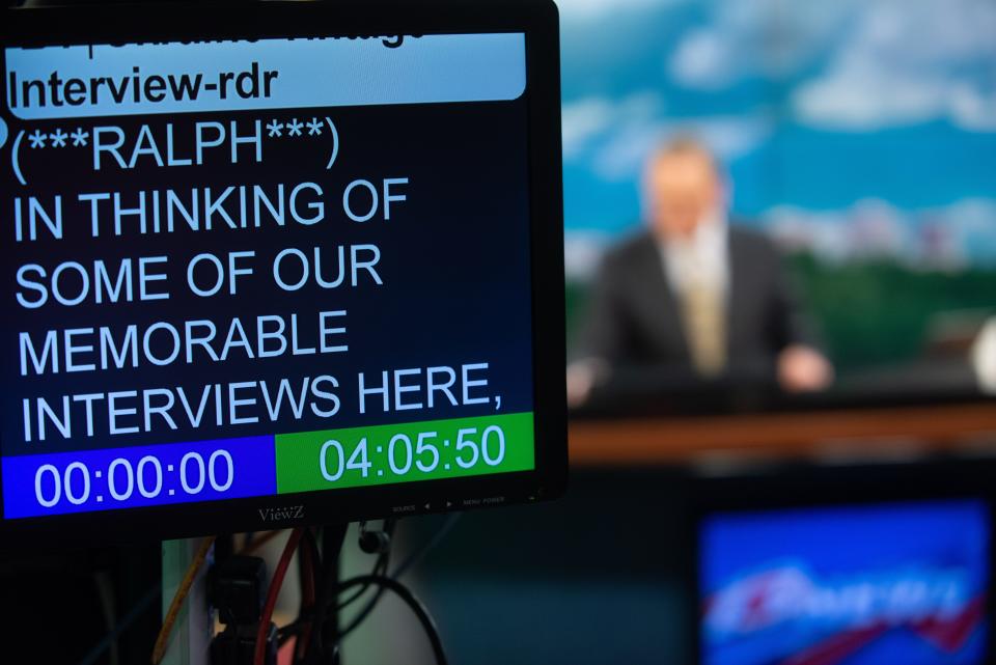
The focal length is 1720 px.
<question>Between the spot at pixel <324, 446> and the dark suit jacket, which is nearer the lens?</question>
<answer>the spot at pixel <324, 446></answer>
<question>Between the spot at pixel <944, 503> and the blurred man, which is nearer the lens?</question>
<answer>the spot at pixel <944, 503></answer>
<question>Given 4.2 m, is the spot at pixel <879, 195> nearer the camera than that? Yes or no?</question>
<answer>no</answer>
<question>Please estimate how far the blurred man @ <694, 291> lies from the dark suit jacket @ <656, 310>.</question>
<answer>0.12 m</answer>
